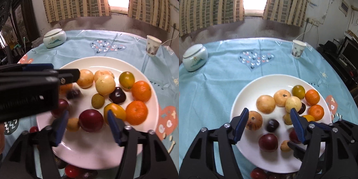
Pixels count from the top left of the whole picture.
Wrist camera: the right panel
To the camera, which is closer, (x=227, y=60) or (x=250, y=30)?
(x=227, y=60)

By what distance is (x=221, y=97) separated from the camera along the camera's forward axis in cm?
21.1

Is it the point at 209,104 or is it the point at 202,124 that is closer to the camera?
the point at 202,124

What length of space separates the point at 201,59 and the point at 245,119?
1.102 feet

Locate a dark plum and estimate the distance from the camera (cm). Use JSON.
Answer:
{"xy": [272, 125], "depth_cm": 15.8}

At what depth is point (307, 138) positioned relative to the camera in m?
0.062

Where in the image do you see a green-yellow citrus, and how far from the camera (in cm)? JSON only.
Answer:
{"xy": [298, 91], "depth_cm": 21.6}

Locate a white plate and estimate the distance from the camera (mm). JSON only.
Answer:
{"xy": [255, 88], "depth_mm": 219}

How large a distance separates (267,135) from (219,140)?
0.342ft

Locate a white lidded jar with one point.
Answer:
(195, 57)

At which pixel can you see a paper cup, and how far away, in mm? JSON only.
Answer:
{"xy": [297, 49], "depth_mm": 356}

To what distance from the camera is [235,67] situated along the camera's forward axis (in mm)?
297

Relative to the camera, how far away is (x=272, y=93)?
0.768 feet

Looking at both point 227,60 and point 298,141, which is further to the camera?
point 227,60

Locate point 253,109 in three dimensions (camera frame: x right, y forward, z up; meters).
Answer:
(-0.036, 0.200, -0.049)

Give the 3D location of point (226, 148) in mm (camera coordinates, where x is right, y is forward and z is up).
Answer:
(-32, 47, -45)

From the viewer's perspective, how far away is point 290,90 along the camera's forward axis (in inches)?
9.76

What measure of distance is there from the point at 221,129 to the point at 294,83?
0.757ft

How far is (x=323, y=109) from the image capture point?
186 millimetres

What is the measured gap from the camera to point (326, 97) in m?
0.261

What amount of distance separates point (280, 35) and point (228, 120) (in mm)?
1049

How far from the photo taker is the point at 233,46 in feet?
1.290
